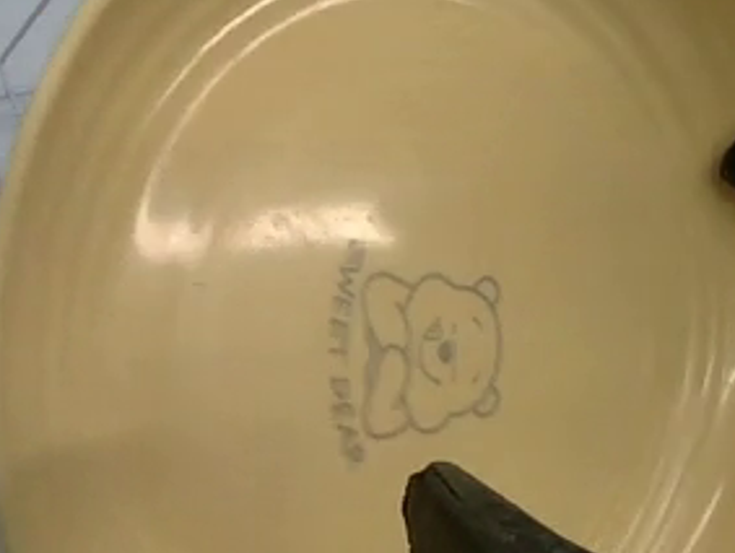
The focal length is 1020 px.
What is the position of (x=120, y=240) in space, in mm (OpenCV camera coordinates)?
(-41, -6, 165)

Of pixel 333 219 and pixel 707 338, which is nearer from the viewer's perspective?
pixel 333 219

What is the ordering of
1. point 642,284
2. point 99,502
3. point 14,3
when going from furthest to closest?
point 14,3 > point 642,284 > point 99,502

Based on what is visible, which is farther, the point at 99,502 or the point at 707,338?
the point at 707,338

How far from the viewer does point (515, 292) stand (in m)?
0.222

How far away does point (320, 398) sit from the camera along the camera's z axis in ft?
0.630

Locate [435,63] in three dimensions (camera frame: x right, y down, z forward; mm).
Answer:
(12, -41, 206)

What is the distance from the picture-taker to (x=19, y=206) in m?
0.138

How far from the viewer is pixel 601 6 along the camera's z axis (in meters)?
0.224

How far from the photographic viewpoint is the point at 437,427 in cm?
20.9

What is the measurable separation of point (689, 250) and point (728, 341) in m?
0.024

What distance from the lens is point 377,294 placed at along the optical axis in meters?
0.200

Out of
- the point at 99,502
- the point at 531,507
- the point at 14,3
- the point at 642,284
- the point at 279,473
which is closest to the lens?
the point at 99,502

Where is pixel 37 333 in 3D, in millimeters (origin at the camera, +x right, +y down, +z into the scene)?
(-50, 8, 148)

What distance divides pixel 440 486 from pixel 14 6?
1.273ft

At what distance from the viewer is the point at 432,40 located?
20.6cm

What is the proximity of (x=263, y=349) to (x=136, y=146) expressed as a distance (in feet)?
0.143

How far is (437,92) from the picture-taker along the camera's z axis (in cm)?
20.7

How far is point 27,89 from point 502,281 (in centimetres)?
28.9

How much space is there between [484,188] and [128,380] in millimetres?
88

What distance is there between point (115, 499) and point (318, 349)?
0.050 m

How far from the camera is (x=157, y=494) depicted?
0.168 m
